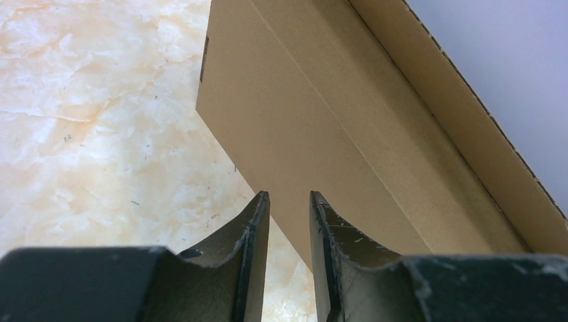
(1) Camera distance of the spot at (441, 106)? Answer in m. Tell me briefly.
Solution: Maybe 0.139 m.
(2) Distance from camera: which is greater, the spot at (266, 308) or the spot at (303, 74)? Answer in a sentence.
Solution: The spot at (266, 308) is further away.
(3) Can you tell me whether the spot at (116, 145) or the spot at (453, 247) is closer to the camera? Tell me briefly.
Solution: The spot at (453, 247), by the look of it.
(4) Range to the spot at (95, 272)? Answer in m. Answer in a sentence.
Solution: It's 0.031 m away.
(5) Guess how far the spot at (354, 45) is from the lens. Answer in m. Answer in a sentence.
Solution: The depth is 0.143 m.
